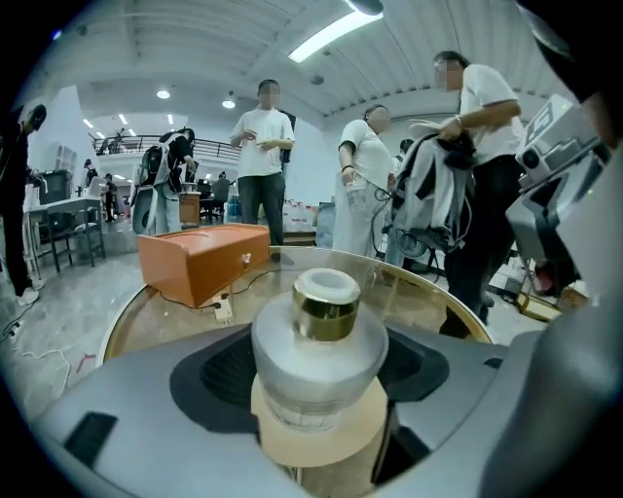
Tell me how far into the scene the spot at [296, 155] sits, measured from the camera.
A. 360cm
B. 249cm
Answer: A
Tell me how far into the scene the spot at [325, 191] sits, measured from the camera.
A. 195cm
B. 308cm
C. 488cm
Answer: B
Tell me how far into the scene the spot at [192, 207] sits, measured from the camera.
A. 75cm
B. 299cm
C. 149cm
D. 597cm
Answer: C
Tell me how far into the scene the spot at [183, 274] sits, measured from the camera.
A. 21cm
B. 13cm
Answer: B
Tell me how far into the scene the spot at [315, 169] sits, measured from the camera.
A. 320cm
B. 199cm
Answer: A
